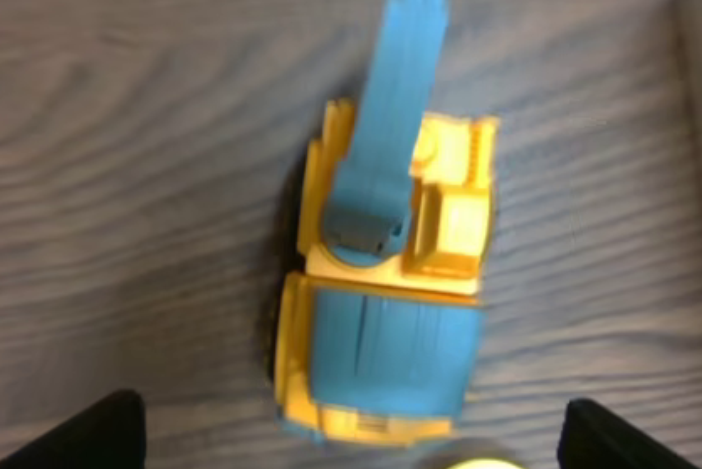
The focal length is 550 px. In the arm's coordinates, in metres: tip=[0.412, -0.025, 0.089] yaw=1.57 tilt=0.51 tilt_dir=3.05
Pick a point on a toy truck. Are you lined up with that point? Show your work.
Toy truck: pixel (378, 331)
Going straight down, the gripper lands at: (346, 377)
Error right in the image ≈ 0.007 m
Error up in the image ≈ 0.011 m
Image right, in the arm's axes = (cos(yaw), sin(yaw)) = (cos(1.57), sin(1.57)) = (0.001, 1.000)
Image up, in the arm's axes = (-sin(yaw), cos(yaw)) = (-1.000, 0.001)
Move = error right × image right + error up × image up = 0.007 × (0.001, 1.000) + 0.011 × (-1.000, 0.001) = (-0.011, 0.007) m
Target = tip + move = (0.412, -0.025) + (-0.011, 0.007) = (0.401, -0.018) m
Length of the move = √((-0.011)² + 0.007²) = 0.013 m
Lined up (within 0.02 m)? 0.013 < 0.02, so yes
